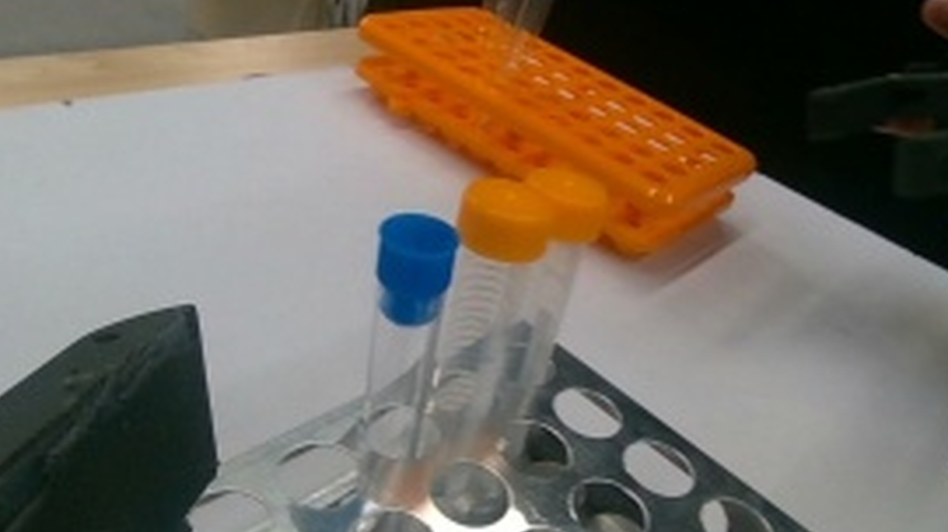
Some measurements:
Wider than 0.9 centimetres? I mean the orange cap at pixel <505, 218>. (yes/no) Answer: Yes
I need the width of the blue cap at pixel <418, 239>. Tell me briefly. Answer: Looks like 1.4 centimetres.
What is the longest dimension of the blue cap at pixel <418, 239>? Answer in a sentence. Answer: My estimate is 2.2 centimetres.
